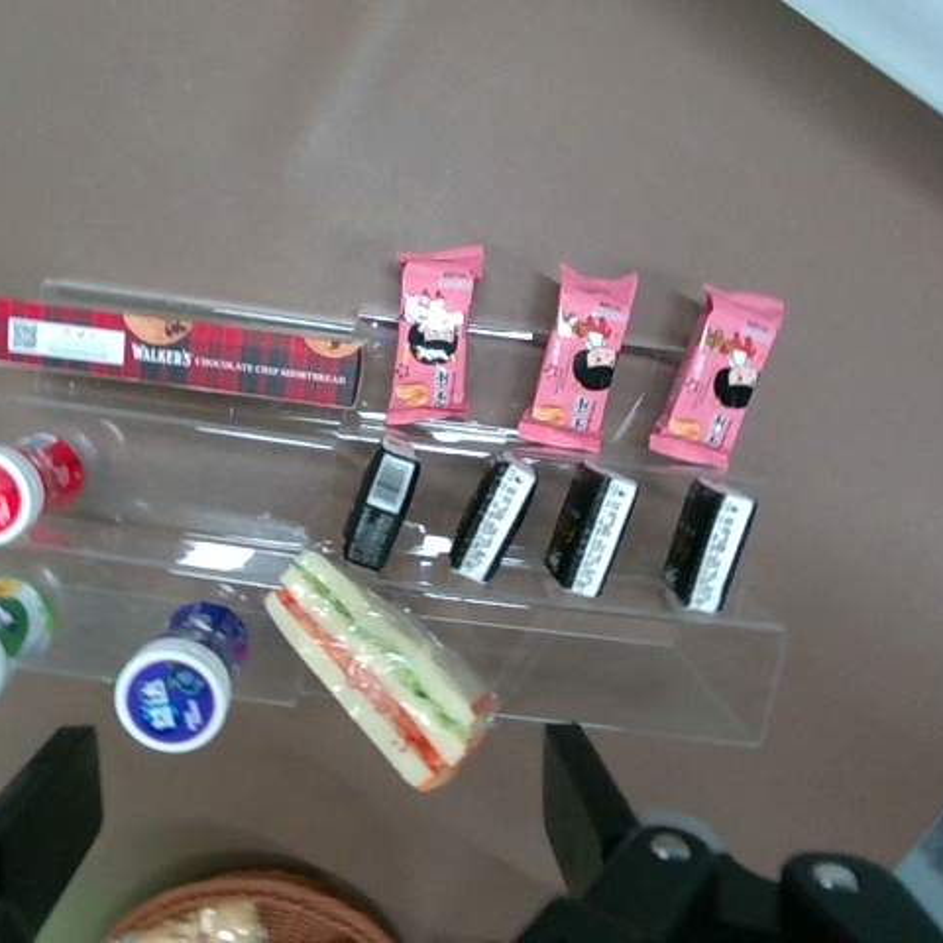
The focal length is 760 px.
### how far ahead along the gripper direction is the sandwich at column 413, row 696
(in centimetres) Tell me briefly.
About 20.5 cm.

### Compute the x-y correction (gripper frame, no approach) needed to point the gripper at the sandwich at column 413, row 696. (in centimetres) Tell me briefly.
Go 2.7 cm right and 8.3 cm down.

